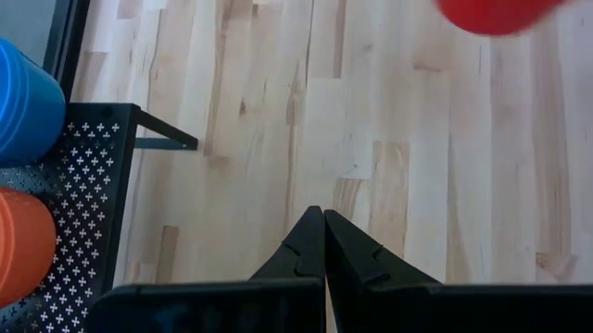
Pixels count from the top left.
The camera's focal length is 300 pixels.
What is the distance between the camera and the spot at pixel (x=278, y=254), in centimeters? About 7.0 cm from the camera.
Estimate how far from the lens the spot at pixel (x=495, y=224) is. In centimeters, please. Depth: 32.9 cm.
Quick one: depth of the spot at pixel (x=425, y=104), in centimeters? Maybe 36.1 cm.
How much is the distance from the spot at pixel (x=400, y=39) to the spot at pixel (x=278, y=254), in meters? Around 0.384 m, point to point.
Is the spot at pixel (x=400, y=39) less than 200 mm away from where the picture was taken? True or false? False.
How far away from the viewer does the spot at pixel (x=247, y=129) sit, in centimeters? Around 39.5 cm.
